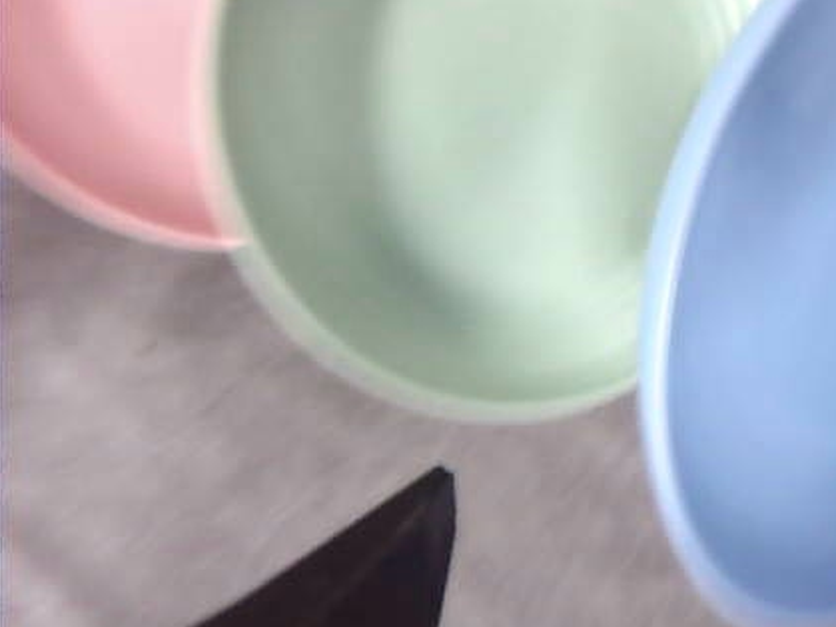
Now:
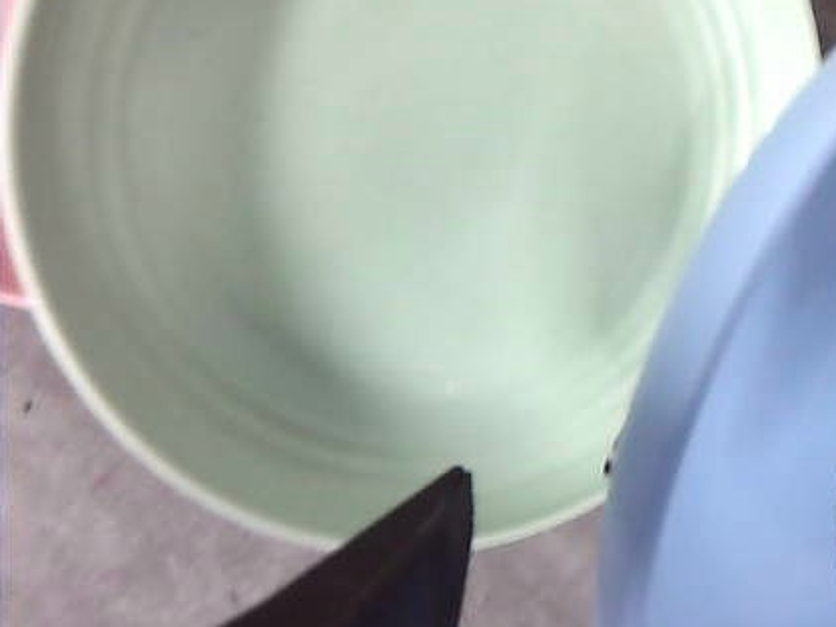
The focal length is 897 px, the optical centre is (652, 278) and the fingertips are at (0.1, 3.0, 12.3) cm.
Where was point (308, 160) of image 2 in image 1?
[407, 113]
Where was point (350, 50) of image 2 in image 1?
[436, 27]
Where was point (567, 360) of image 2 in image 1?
[609, 270]
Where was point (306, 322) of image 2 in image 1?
[413, 239]
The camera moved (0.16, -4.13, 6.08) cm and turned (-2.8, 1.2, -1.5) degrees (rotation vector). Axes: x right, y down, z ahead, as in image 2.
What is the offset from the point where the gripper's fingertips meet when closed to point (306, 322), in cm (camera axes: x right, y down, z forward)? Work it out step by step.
Same point in image 1: (413, 239)
Lens distortion: small
Without the rotation = (413, 239) rotated by (2.8, -1.2, 1.5) degrees = (394, 188)
Parallax in y = 188 - 322 = -134 px
Pixels from centre = 188 - 278 = -90 px
Depth = (focal length * move down - pixels from centre * move ahead) / parallax = (897 * (-4.13) - (-90) * 6.08) / (-134) = (-3704.61 - (-547.2)) / (-134) = -3157.41 / (-134) = 23.6 cm
Right of the camera = (x - centre x) * depth / focal length = (306 - 652) * 23.6 / 897 = -9.1 cm
Down from the camera = (y - centre y) * depth / focal length = (322 - 278) * 23.6 / 897 = 1.2 cm
Offset = (right, down, depth) - fingertips = (-9.1, 1.2, 23.6) - (0.1, 3.0, 12.3) = (-9.2, -1.8, 11.3) cm
Between the fingers? no
